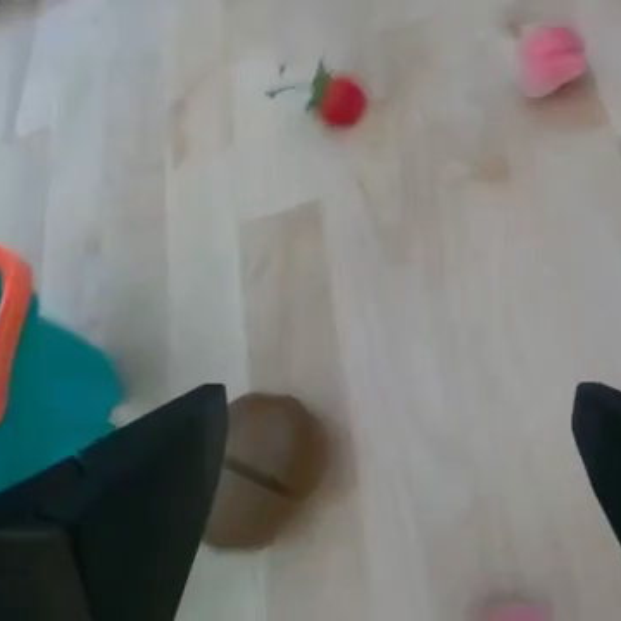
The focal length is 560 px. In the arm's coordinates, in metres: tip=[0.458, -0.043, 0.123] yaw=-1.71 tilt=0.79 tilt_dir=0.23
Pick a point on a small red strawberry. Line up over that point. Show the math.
Small red strawberry: pixel (337, 104)
Where the gripper would land: (488, 473)
Error right in the image ≈ -0.058 m
Error up in the image ≈ 0.183 m
Image right, in the arm's axes = (cos(yaw), sin(yaw)) = (cos(-1.71), sin(-1.71)) = (-0.139, -0.990)
Image up, in the arm's axes = (-sin(yaw), cos(yaw)) = (0.990, -0.139)
Move = error right * image right + error up * image up = -0.058 * (-0.139, -0.990) + 0.183 * (0.990, -0.139) = (0.189, 0.032) m
Target = tip + move = (0.458, -0.043) + (0.189, 0.032) = (0.647, -0.011) m
Length of the move = sqrt(0.189^2 + 0.032^2) = 0.192 m
Lined up to begin with (within 0.02 m)? 0.192 >= 0.02, so no
